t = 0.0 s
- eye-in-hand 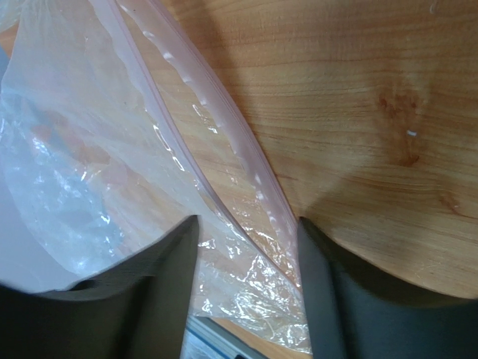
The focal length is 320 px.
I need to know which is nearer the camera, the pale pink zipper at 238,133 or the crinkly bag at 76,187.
pale pink zipper

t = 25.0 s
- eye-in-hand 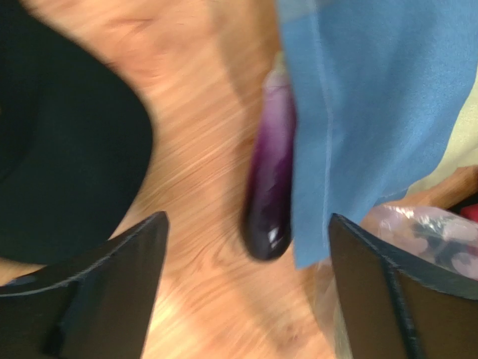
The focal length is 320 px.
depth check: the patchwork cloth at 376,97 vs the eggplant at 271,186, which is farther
eggplant

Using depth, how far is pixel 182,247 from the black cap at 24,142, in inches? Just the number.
5.3

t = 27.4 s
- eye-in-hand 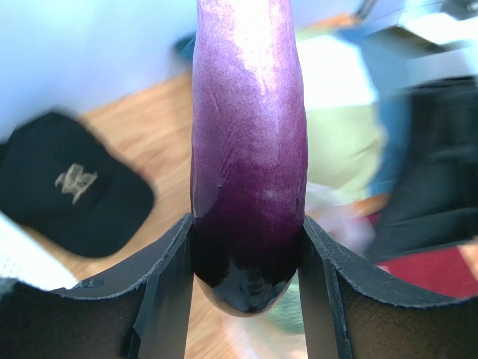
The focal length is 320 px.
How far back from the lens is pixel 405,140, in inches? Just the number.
8.4

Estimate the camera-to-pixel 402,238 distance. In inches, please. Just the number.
8.2

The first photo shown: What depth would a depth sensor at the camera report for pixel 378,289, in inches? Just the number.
2.7

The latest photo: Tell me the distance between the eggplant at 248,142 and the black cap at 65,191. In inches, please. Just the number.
16.9

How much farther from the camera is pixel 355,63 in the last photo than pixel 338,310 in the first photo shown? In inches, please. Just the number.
18.6

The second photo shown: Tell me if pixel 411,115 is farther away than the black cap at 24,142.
No

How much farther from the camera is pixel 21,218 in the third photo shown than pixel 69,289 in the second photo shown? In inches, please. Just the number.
15.0

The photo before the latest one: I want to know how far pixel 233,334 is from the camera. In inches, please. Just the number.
11.2

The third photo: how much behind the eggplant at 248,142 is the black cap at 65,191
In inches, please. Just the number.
13.8

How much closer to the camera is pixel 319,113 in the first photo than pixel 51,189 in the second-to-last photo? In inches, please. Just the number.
4.3

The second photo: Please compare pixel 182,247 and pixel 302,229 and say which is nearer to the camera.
pixel 302,229

